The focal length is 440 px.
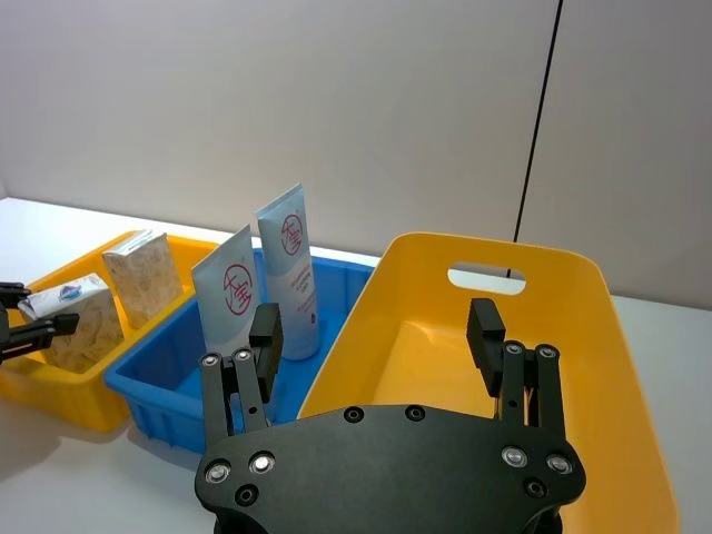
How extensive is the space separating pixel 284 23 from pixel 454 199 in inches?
12.50

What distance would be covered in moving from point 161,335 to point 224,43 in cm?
41.3

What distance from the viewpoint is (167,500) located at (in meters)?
0.34

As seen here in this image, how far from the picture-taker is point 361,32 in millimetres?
530

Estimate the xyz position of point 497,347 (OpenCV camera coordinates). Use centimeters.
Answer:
(5.3, 3.1, 16.4)

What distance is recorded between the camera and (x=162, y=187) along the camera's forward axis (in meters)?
0.75

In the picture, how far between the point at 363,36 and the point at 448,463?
1.759 feet

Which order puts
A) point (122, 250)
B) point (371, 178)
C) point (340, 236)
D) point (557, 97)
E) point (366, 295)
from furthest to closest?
point (340, 236) > point (371, 178) > point (557, 97) > point (122, 250) > point (366, 295)

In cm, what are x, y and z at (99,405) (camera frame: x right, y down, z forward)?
(-21.8, 11.9, 36.6)

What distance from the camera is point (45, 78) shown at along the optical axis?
0.72 meters

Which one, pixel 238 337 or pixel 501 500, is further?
pixel 238 337

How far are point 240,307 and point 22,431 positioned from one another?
0.823ft

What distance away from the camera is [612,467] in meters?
0.28

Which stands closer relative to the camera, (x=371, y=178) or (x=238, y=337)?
(x=238, y=337)

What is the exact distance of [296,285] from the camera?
1.362 ft

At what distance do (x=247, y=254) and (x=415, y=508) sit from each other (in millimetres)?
258

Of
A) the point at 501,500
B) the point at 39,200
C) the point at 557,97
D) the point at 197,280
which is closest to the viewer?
the point at 501,500

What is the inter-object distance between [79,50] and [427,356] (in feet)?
2.27

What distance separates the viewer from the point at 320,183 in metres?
0.65

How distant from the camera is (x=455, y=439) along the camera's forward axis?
0.374 ft

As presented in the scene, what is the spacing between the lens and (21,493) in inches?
13.51

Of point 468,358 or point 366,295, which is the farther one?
point 468,358

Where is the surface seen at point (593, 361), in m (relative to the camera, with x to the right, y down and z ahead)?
(0.194, 0.079, 0.357)
